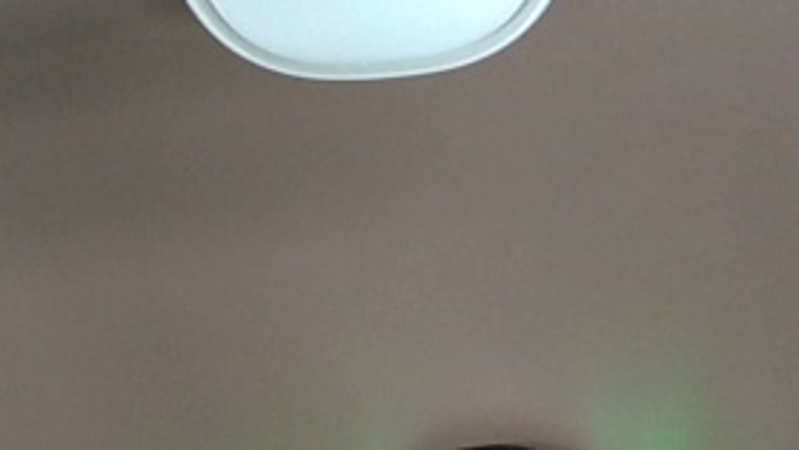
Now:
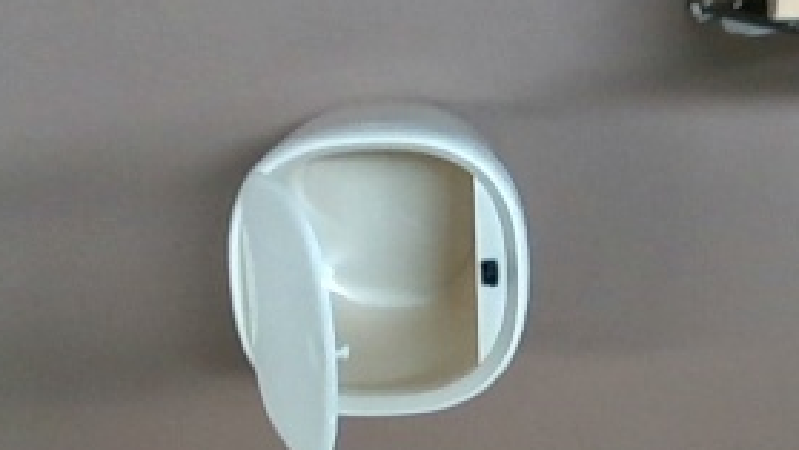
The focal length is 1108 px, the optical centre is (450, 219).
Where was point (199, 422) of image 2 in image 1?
[154, 69]
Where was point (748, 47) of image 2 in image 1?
out of view
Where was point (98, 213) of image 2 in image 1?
out of view
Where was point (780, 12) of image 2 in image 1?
out of view
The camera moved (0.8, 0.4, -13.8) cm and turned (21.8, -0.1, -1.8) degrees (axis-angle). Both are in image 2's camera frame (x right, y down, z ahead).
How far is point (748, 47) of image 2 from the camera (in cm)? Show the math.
Same point in image 1: out of view, so can't triangulate
Estimated depth ~ 60.8 cm
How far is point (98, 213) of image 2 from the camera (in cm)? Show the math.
Same point in image 1: out of view, so can't triangulate
Estimated depth ~ 62.5 cm
